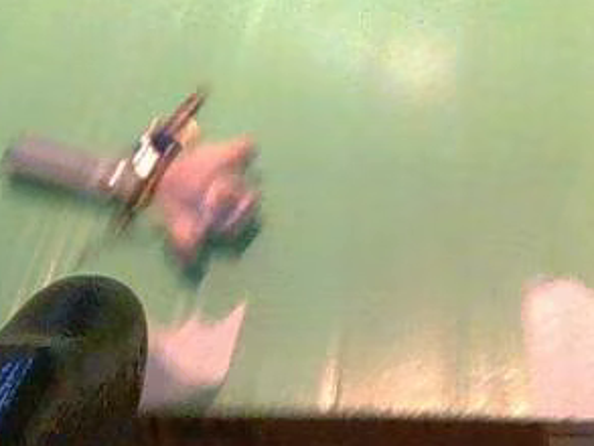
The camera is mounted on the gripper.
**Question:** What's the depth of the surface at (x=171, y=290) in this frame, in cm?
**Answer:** 31.4

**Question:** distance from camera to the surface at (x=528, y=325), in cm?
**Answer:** 28.0

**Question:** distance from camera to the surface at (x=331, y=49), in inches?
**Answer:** 15.5

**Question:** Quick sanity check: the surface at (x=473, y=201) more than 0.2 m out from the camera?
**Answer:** yes

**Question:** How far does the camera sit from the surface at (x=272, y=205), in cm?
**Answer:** 33.3

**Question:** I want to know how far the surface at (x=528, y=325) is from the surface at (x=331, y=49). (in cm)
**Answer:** 17.4

